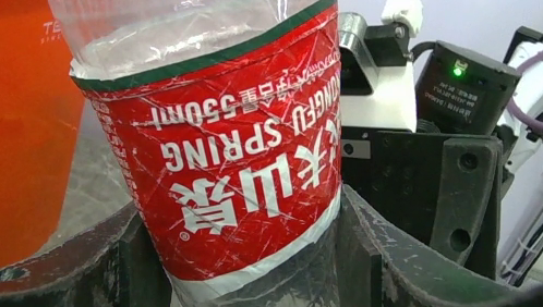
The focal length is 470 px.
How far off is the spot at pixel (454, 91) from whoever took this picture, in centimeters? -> 27.4 cm
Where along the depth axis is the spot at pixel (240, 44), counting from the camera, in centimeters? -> 7.9 cm
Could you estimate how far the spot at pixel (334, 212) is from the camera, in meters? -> 0.114 m
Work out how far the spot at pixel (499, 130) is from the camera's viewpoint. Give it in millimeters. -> 375 mm
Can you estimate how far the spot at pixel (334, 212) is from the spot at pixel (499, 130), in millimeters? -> 313 mm
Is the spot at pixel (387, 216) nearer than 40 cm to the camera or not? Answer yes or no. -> yes
